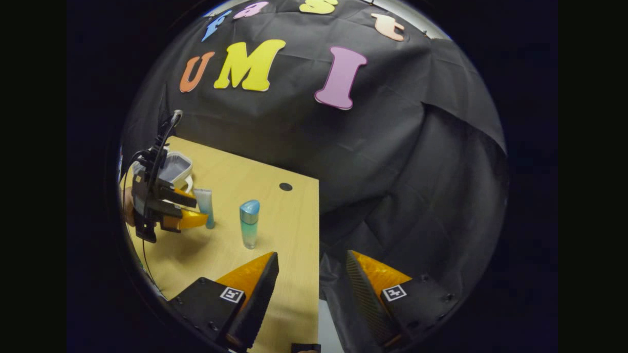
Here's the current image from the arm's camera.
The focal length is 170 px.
Estimate the distance that separates the surface at 384,148 and the open suitcase at 176,168. Answer: 95.1 cm.
How far from the camera would you say the bottle at 249,224 is? Answer: 29.9 cm.
How much farther away does the open suitcase at 176,168 sit than the tube at 206,206? Answer: 16.8 cm.
Work out which of the surface at 406,135 and the surface at 262,241 is closer to the camera. Answer: The surface at 262,241.
Guess how far the surface at 345,127 is from the lens. Answer: 70.0 cm.
Is the surface at 410,106 at less than 32 cm from the camera? Answer: No.
Find the depth of the surface at 340,183. Answer: 86.2 cm.
Report the depth value at the surface at 282,213. Answer: 53.1 cm.
